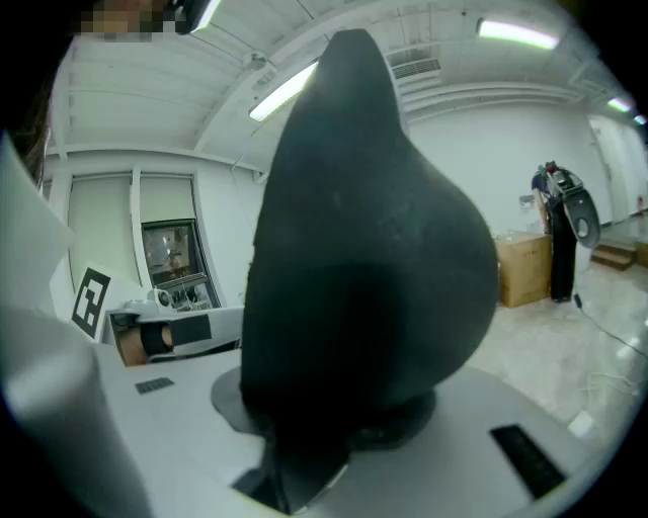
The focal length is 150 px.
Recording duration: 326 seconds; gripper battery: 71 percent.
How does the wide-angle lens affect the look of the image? It bends straight lines into curves and leaves dark corners around the view.
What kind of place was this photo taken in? It was taken indoors, in a room with white walls and a white ceiling with strip lights.
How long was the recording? The recording was 326 seconds long.
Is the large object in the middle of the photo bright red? No, it is very dark, close to black.
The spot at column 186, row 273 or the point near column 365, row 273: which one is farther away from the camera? spot at column 186, row 273
